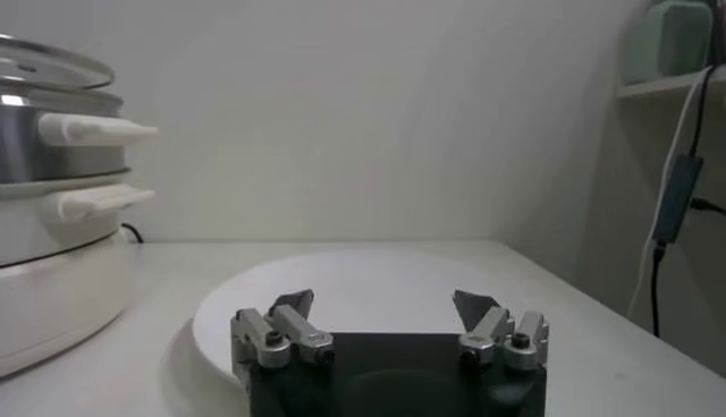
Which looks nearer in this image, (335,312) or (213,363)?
(213,363)

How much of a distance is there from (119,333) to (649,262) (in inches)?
29.74

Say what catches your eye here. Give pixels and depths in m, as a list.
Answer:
- white plate [342,283]: 0.466 m
- steamer [57,228]: 0.306 m

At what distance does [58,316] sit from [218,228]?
1.285ft

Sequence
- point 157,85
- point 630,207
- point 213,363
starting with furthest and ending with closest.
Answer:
1. point 630,207
2. point 157,85
3. point 213,363

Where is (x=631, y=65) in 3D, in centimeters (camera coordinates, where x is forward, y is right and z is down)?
(72.7, 52.2, -29.5)

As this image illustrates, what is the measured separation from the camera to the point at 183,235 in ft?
2.263

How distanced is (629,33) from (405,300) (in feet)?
2.305

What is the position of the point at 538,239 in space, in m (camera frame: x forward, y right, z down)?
(0.784, 0.363, 0.051)

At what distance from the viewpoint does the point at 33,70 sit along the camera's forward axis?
29.9 cm

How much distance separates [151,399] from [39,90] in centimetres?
24.8

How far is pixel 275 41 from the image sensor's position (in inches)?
24.87

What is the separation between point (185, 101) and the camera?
63.8 centimetres

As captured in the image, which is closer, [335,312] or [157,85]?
[335,312]

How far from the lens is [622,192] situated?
0.786 meters

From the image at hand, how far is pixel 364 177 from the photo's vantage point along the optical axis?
2.314 feet

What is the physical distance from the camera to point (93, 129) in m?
0.292

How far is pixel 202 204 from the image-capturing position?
0.682 metres
